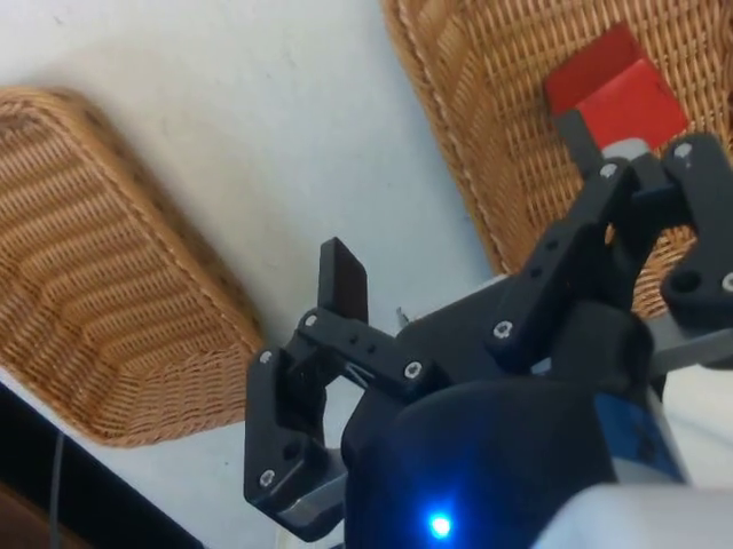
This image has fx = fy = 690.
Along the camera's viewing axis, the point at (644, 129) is 36.3 cm out.
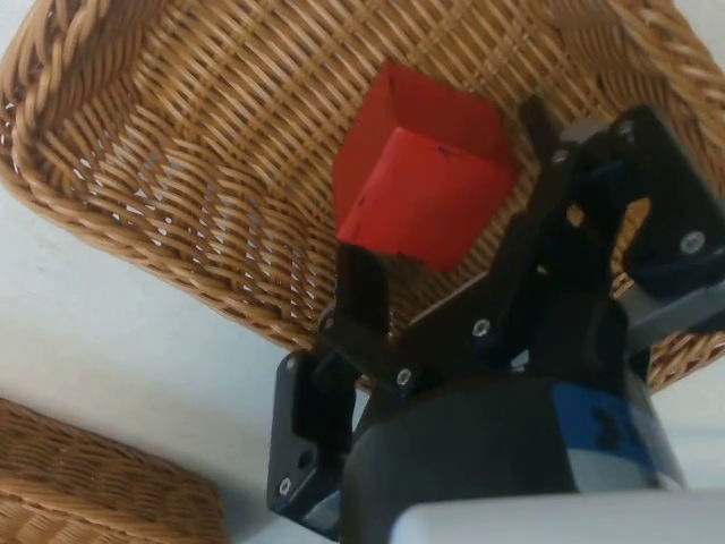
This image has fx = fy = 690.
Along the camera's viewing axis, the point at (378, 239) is 25.4 cm out.
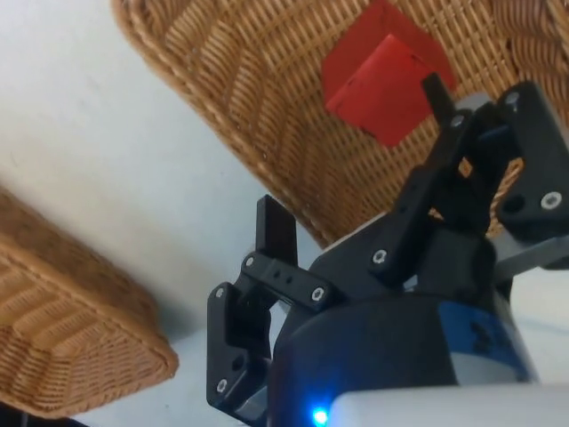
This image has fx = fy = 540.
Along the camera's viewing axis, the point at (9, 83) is 35.6 cm out.
